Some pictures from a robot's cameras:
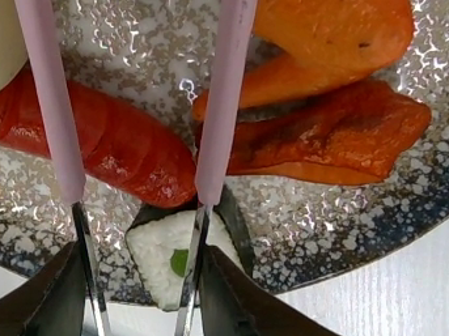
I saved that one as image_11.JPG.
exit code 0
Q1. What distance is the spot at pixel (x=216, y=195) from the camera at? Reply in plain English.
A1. 0.14 meters, roughly.

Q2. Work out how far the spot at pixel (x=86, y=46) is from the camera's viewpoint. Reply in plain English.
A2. Somewhere near 0.17 meters.

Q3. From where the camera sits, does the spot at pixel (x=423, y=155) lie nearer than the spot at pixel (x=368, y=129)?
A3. No.

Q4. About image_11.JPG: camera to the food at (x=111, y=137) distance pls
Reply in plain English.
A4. That's 0.16 meters.

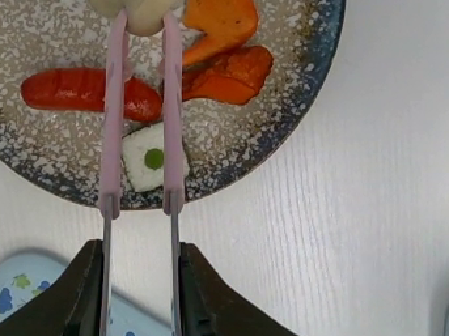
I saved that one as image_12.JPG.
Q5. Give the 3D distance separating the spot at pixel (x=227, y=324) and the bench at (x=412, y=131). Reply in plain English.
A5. Roughly 0.31 meters.

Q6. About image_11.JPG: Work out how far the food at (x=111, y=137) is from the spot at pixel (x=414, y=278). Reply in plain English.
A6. Straight line: 0.15 meters.

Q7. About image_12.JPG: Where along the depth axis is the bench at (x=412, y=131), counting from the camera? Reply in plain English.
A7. Its depth is about 0.37 meters.

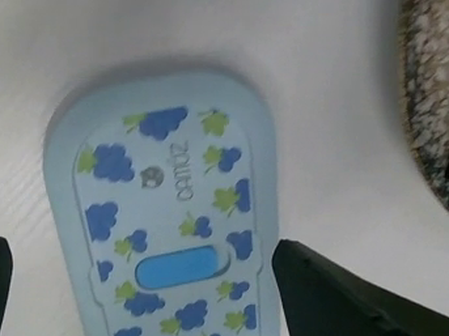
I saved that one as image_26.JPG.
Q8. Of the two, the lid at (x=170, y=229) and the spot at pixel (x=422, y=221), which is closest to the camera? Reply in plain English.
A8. Pretty sure it's the lid at (x=170, y=229).

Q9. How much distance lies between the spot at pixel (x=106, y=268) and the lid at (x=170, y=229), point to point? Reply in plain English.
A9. 0.04 meters

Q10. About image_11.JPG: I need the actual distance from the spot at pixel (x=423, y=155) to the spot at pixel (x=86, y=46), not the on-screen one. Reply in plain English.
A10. They're about 0.12 meters apart.

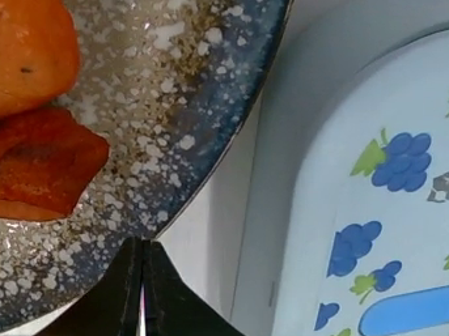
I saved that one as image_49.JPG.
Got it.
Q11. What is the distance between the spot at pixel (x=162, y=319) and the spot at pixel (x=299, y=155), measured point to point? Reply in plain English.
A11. Just about 0.07 meters.

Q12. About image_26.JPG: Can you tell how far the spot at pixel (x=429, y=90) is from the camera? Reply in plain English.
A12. Estimated at 0.24 meters.

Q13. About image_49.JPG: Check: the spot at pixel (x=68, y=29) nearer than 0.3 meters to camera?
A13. Yes.

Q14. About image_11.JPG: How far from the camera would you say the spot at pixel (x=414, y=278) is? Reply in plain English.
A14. Depth: 0.23 meters.

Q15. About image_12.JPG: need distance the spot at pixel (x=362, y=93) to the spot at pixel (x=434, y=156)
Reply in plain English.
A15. 0.07 meters

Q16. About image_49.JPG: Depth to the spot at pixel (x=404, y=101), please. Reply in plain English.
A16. It's roughly 0.13 meters from the lens.

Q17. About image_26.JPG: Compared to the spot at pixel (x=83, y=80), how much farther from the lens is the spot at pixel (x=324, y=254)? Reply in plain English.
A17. Roughly 0.07 meters farther from the camera.

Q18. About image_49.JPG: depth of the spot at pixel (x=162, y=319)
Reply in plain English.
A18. Around 0.09 meters.

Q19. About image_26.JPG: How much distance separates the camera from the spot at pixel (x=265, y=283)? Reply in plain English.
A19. I'd estimate 0.26 meters.

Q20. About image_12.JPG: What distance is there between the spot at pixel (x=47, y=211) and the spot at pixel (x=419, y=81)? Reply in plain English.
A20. Just about 0.27 meters.

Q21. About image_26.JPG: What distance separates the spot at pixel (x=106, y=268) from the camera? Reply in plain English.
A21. The depth is 0.23 meters.

